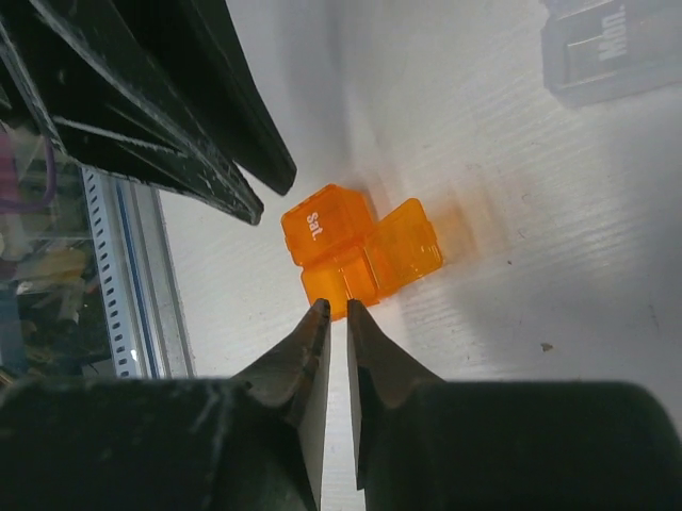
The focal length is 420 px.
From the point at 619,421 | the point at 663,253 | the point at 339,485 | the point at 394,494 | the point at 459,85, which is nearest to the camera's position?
the point at 619,421

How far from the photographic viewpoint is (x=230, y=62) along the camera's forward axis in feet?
0.49

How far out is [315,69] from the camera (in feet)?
0.73

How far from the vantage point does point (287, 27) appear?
234 mm

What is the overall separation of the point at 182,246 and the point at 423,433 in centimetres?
29.1

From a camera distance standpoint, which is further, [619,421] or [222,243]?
[222,243]

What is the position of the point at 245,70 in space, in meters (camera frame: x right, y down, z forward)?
(-0.036, -0.070, 0.154)

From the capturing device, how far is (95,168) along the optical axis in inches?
6.46

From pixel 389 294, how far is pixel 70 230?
0.40 meters

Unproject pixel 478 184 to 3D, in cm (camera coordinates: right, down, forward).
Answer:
(5.7, -3.1, 17.3)

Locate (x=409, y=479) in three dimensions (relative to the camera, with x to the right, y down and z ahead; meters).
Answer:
(0.007, 0.024, 0.044)

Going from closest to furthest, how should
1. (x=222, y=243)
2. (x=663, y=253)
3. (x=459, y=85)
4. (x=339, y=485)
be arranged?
(x=663, y=253)
(x=459, y=85)
(x=339, y=485)
(x=222, y=243)

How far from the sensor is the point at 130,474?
1.17 inches

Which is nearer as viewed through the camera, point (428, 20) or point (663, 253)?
point (663, 253)

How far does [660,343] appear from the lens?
0.456 ft

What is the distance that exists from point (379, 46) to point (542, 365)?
0.16 meters

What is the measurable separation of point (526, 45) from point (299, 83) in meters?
0.12

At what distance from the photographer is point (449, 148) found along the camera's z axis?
0.592ft

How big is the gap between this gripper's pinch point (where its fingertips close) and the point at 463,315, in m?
0.06

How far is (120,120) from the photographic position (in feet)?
0.49

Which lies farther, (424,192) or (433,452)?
(424,192)

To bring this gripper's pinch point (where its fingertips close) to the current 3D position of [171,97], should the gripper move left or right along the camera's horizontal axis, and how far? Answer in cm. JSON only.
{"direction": "left", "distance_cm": 5.5}

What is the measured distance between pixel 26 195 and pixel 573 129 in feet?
1.97

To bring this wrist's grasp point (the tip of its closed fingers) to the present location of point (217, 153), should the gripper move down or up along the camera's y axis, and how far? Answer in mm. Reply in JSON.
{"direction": "up", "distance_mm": 55}

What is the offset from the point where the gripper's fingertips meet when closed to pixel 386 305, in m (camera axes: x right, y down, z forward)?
(0.023, 0.005, 0.052)

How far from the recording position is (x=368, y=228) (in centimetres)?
19.4

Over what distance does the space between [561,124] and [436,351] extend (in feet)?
0.35
